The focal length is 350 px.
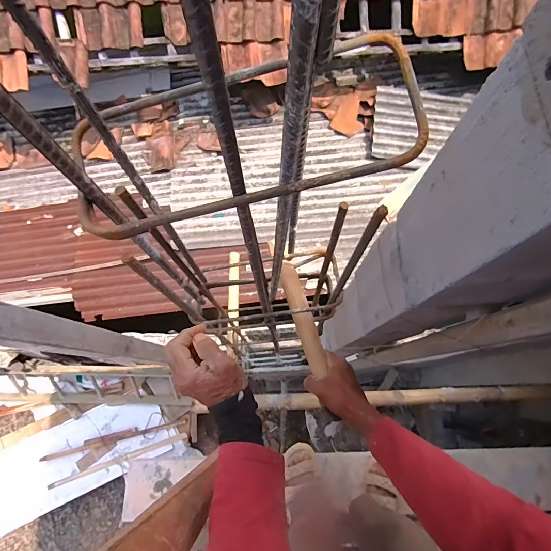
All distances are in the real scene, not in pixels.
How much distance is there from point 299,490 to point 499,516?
864mm

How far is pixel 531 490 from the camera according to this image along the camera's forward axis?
1.072m

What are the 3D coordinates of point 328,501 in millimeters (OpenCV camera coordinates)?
(169, 720, 1096)

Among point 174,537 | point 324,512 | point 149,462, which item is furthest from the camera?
point 149,462

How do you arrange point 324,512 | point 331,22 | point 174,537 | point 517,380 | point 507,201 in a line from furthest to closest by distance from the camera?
1. point 517,380
2. point 324,512
3. point 174,537
4. point 331,22
5. point 507,201

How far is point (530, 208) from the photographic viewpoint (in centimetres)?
16.3

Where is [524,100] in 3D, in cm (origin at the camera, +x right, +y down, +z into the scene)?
(11.8, -8.3, 16.2)

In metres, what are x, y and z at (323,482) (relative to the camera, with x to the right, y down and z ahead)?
(0.156, 0.673, 1.122)

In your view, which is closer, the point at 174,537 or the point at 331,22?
the point at 331,22

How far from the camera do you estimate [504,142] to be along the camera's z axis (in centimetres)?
18.0

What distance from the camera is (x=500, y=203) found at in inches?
7.37

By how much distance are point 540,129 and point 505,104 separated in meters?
0.035

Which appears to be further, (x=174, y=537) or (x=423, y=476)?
(x=423, y=476)

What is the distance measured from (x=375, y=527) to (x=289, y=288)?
0.616 meters

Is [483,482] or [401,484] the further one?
[401,484]

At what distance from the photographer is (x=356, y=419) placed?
1.679ft

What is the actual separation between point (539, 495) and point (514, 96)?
1.397 metres

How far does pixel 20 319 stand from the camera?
1.143 ft

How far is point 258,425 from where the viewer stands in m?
0.457

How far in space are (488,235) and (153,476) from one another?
4.452 feet

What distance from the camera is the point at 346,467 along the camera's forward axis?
1.165m

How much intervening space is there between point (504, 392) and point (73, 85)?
1.609 meters

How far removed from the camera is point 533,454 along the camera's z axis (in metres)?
1.100
